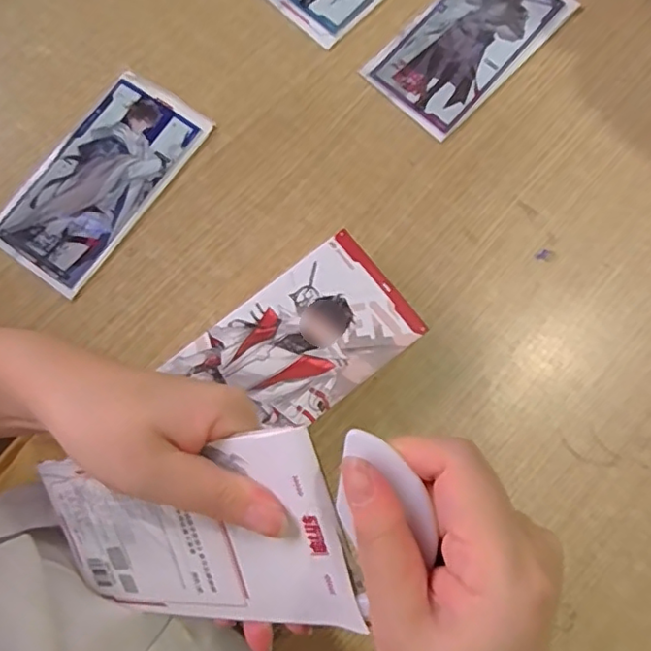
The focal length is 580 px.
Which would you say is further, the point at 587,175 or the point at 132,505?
the point at 587,175

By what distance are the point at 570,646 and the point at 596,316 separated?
211 millimetres

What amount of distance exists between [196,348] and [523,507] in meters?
0.232

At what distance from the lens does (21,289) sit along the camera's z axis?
1.302 ft

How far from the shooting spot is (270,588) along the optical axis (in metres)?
0.240

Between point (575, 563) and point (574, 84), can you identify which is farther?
point (574, 84)

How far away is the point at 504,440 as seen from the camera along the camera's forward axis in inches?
15.30

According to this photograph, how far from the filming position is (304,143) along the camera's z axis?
16.84 inches

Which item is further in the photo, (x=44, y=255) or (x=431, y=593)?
(x=44, y=255)

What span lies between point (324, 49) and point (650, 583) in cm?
43.1

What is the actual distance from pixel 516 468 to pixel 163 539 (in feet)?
0.768

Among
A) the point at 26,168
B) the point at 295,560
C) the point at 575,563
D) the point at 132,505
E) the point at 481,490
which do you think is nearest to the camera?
the point at 481,490

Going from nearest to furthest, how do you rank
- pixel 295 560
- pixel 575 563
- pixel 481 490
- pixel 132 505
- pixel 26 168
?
1. pixel 481 490
2. pixel 295 560
3. pixel 132 505
4. pixel 575 563
5. pixel 26 168

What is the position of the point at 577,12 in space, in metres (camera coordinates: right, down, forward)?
(0.197, -0.246, 0.465)

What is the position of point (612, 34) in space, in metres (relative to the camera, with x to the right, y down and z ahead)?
(0.223, -0.227, 0.464)

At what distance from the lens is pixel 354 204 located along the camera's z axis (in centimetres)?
42.1

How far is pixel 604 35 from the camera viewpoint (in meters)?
0.463

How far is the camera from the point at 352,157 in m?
0.429

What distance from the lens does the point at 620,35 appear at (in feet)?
1.527

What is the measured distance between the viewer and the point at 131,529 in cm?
26.6

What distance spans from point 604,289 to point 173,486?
0.332 meters

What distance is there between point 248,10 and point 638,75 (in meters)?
0.305

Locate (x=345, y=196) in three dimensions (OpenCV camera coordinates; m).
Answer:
(0.014, -0.093, 0.422)
